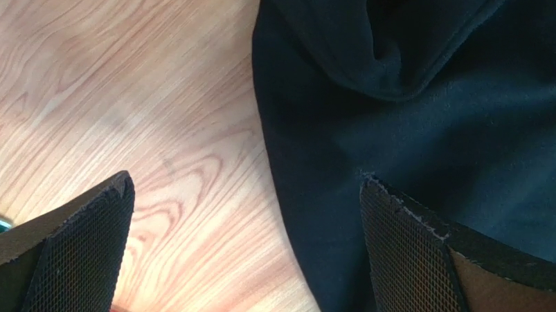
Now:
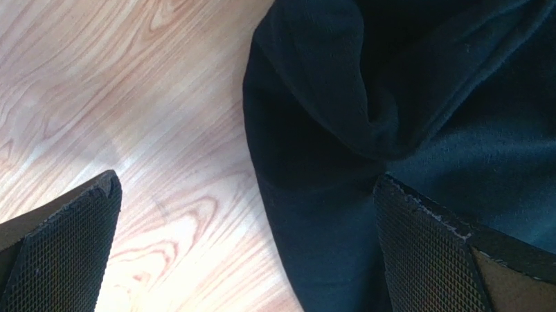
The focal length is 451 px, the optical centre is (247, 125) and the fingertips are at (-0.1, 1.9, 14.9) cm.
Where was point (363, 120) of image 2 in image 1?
[369, 58]
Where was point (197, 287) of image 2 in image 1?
[199, 250]
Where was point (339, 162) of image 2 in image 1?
[341, 113]
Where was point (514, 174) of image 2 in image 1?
[509, 126]
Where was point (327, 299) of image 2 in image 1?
[327, 259]
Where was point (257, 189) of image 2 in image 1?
[262, 146]
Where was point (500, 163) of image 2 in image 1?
[497, 114]
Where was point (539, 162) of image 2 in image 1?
[533, 113]
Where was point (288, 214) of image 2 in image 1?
[295, 167]
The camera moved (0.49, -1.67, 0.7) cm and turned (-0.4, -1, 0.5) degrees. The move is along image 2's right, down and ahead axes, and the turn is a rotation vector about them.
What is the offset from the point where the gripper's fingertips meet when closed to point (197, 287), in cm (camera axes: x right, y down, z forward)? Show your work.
Same point in image 1: (199, 250)
Lens distortion: small
Corrected for the turn = (199, 250) rotated by (0.4, 1, -0.5) degrees = (208, 247)
Disparity in y = 247 − 287 = -40 px
Pixels from centre = 247 − 125 = 122 px
Depth = (focal length × move down − pixels from centre × move ahead) ÷ disparity = (451 × (-1.67) − 122 × 0.7) ÷ (-40) = (-753.17 − 85.4) ÷ (-40) = -838.57 ÷ (-40) = 21.0 cm
Right of the camera = (x − centre x) × depth ÷ focal length = (197 − 247) × 21.0 ÷ 451 = -2.3 cm
Down from the camera = (y − centre y) × depth ÷ focal length = (287 − 125) × 21.0 ÷ 451 = 7.5 cm
From the fingertips = (right, down, depth) − fingertips = (-2.3, 7.5, 21.0) − (-0.1, 1.9, 14.9) = (-2.2, 5.6, 6.1) cm
Between the fingers? no
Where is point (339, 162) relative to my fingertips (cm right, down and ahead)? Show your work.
Same point in image 1: (341, 113)
Lens distortion: small
Corrected for the turn = (341, 113) rotated by (0.4, 1, -0.5) degrees = (349, 109)
Disparity in y = 109 − 162 = -53 px
Pixels from centre = 109 − 125 = -16 px
Depth = (focal length × move down − pixels from centre × move ahead) ÷ disparity = (451 × (-1.67) − (-16) × 0.7) ÷ (-53) = (-753.17 − (-11.2)) ÷ (-53) = -741.97 ÷ (-53) = 14.0 cm
Right of the camera = (x − centre x) × depth ÷ focal length = (339 − 247) × 14.0 ÷ 451 = 2.9 cm
Down from the camera = (y − centre y) × depth ÷ focal length = (162 − 125) × 14.0 ÷ 451 = 1.1 cm
From the fingertips = (right, down, depth) − fingertips = (2.9, 1.1, 14.0) − (-0.1, 1.9, 14.9) = (3.0, -0.8, -0.9) cm
Between the fingers? maybe
